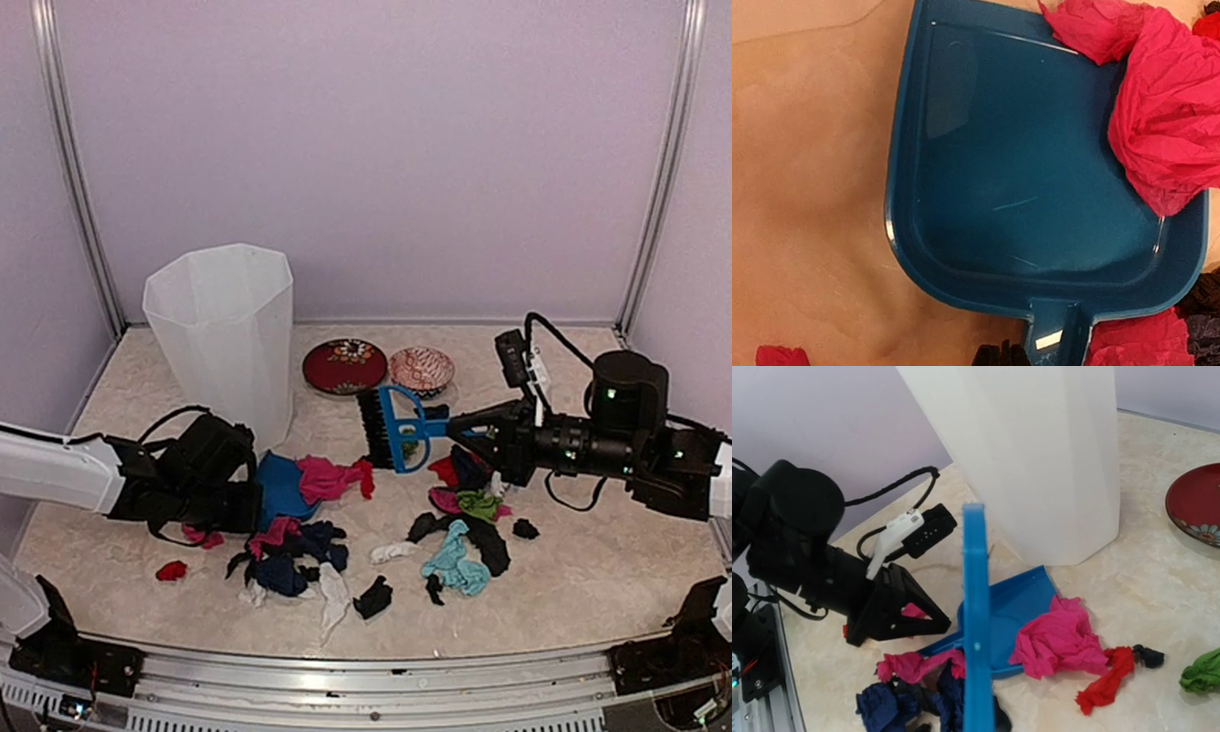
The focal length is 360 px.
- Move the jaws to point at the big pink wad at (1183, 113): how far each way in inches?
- right: 2.7 in / up: 2.2 in
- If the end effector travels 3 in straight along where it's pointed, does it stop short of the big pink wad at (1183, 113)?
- no
